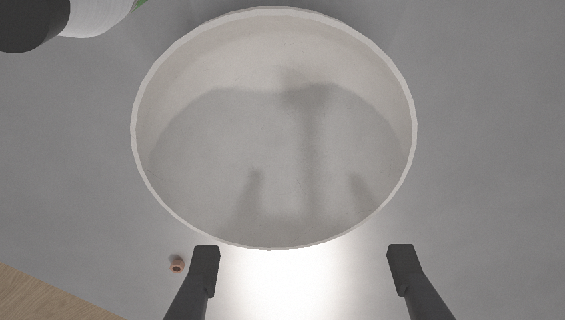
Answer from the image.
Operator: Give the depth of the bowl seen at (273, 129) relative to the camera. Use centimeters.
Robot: That's 28.0 centimeters.
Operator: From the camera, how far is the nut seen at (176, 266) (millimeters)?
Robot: Approximately 369 millimeters.
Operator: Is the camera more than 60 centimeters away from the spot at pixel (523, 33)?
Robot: No
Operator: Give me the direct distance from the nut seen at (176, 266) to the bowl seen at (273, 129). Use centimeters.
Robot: It's about 19.1 centimeters.
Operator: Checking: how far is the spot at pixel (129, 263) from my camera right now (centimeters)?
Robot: The depth is 37.5 centimeters.
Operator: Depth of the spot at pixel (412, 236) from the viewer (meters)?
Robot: Depth: 0.361 meters.
